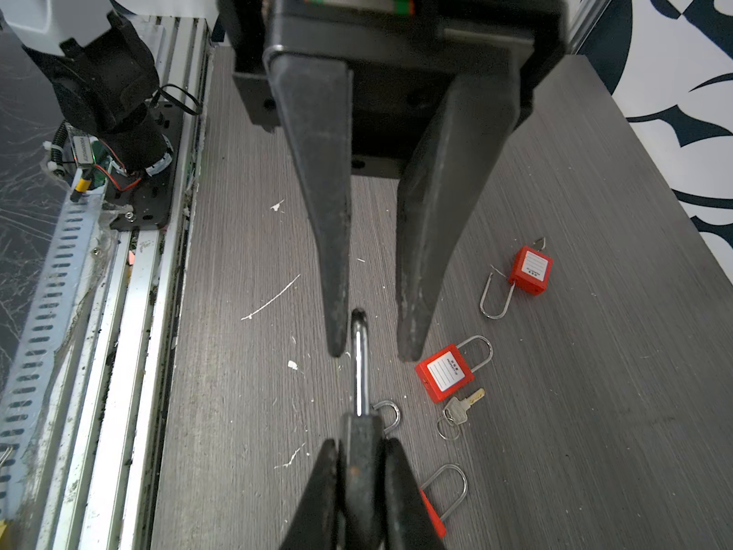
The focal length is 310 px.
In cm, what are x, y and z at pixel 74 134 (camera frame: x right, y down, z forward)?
(-31.7, -14.3, 32.9)

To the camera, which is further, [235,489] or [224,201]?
[224,201]

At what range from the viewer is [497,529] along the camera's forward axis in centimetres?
27.9

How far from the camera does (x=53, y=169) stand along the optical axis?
36.8 centimetres

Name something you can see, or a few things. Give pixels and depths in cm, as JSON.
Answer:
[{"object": "red padlock", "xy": [445, 374], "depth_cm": 31.2}, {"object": "key", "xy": [462, 407], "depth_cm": 31.8}]

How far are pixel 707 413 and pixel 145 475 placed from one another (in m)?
0.579

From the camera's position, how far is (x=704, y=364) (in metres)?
0.375

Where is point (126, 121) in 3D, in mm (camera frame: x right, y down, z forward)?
(-257, -154, 326)

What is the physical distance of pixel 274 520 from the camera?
0.262 metres

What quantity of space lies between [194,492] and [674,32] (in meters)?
0.865

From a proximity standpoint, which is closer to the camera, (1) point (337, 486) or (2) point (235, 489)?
(1) point (337, 486)

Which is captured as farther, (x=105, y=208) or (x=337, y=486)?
(x=105, y=208)

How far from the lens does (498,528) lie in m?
0.279

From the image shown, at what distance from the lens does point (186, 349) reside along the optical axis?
31.2 centimetres

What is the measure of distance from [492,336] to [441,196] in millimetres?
308

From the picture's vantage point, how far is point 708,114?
46.9 centimetres

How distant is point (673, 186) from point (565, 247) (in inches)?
10.43

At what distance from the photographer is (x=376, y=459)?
0.079m
